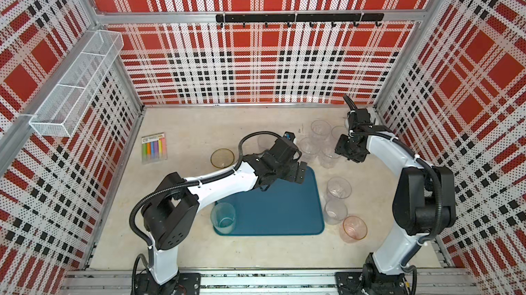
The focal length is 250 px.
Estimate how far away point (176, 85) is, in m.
1.203
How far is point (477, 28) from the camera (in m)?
0.734
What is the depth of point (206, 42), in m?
1.021
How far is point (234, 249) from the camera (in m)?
0.829
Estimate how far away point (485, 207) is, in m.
0.717
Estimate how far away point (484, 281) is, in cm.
72.2
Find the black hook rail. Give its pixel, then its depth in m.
(224, 20), 0.900 m
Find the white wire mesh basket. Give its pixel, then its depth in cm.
(59, 113), 69.3 cm
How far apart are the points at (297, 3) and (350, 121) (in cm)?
46.0
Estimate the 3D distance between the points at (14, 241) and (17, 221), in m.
0.047
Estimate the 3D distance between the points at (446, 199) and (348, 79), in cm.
78.2
